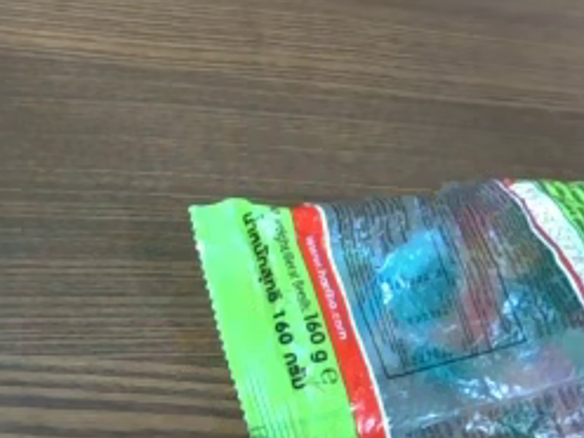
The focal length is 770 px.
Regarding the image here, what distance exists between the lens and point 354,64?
12.39 inches

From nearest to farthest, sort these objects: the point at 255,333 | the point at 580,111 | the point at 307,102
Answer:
the point at 255,333 → the point at 307,102 → the point at 580,111

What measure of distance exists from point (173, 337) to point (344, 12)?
0.172 meters

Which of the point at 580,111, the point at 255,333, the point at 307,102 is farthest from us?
the point at 580,111

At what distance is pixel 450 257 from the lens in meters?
0.235

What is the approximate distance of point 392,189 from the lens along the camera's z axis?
28.2 cm

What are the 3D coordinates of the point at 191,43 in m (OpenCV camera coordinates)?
(-0.039, -0.066, 0.296)

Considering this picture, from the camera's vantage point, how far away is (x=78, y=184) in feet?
0.798

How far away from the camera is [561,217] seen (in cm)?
25.3

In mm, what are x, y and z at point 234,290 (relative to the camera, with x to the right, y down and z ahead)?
(-17, 21, 217)

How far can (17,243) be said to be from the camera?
0.737 feet

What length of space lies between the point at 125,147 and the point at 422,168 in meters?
0.108

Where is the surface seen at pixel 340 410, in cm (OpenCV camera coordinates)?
(1.3, 5.2, 20.7)

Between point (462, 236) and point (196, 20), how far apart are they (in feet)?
0.451

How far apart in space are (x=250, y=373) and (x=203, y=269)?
0.033 meters

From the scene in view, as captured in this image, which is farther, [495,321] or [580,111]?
[580,111]

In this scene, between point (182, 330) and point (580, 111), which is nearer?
point (182, 330)

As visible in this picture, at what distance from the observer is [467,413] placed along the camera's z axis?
0.211 meters

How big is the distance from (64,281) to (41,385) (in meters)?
0.034

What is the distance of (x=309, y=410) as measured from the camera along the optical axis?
206mm

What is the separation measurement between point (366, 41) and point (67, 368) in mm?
187

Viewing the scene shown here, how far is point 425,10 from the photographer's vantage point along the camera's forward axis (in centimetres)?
34.7

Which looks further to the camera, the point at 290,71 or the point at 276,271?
the point at 290,71
